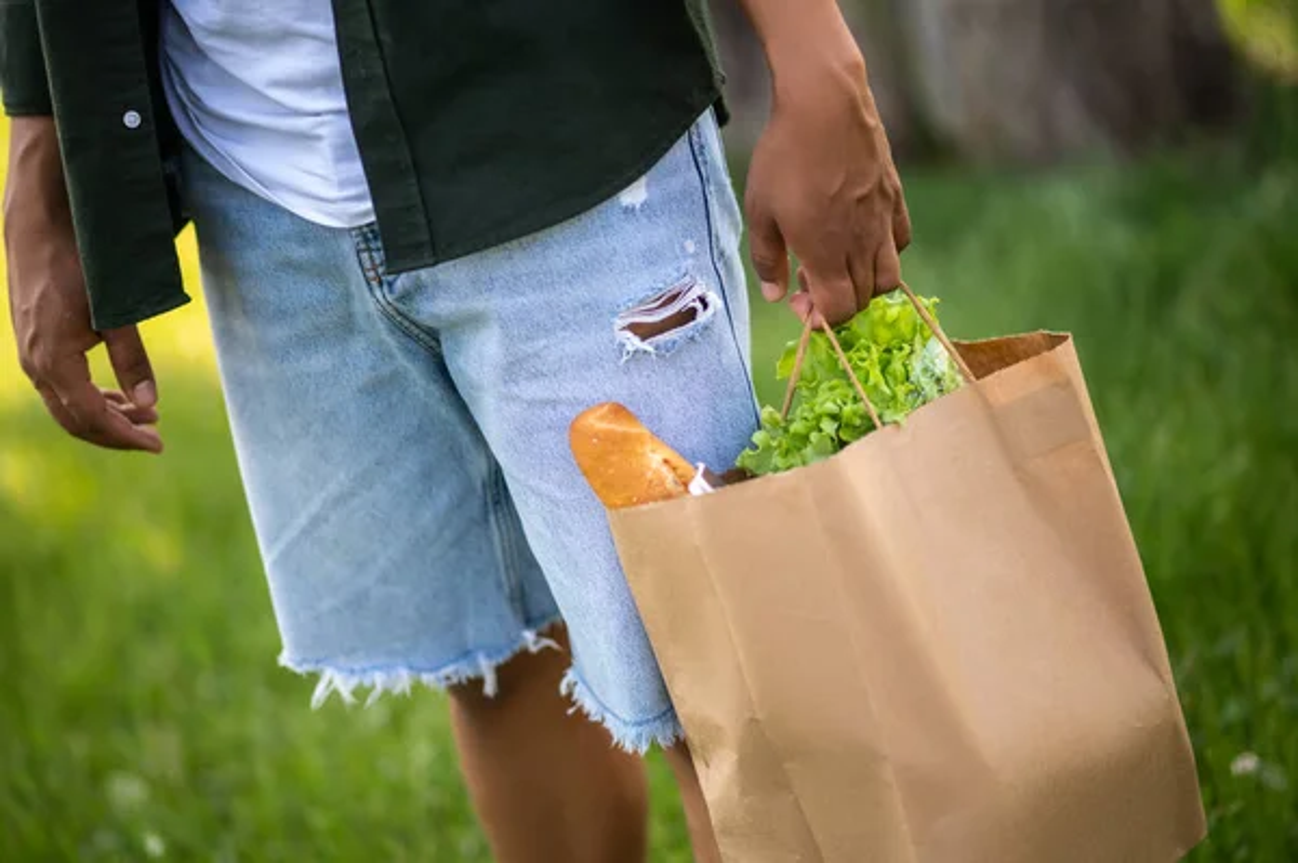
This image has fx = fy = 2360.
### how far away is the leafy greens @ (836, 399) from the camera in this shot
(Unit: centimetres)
152.7 centimetres

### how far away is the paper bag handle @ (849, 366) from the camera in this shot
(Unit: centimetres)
150.6 centimetres

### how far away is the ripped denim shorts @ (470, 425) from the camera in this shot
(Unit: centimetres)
169.9 centimetres

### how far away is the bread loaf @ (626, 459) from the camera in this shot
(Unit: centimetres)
149.8 centimetres

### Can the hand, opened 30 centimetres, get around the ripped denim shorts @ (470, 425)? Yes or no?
No

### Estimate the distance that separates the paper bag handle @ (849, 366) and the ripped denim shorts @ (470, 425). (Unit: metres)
0.323 metres

